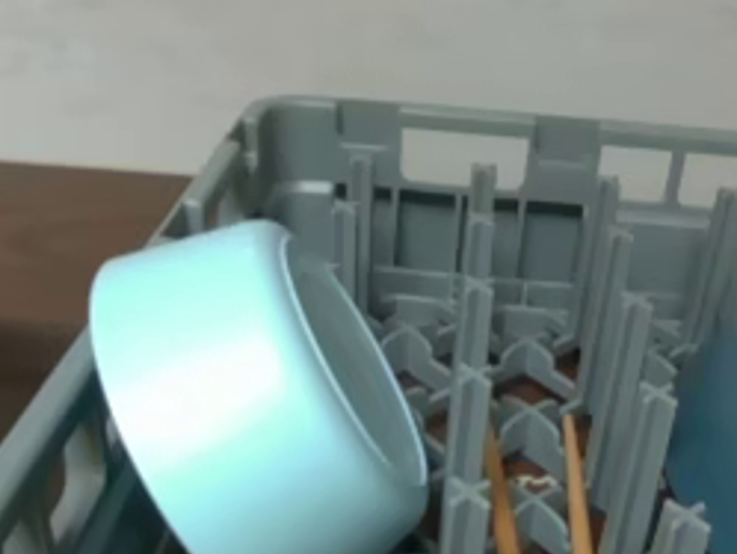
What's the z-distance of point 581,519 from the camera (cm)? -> 32.4 centimeters
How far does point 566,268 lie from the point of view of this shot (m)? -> 0.480 meters
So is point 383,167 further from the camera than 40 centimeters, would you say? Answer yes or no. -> yes
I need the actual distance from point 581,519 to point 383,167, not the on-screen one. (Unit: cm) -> 21.1 centimeters
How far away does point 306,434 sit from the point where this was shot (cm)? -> 23.1 centimeters
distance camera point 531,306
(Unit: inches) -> 18.1 inches
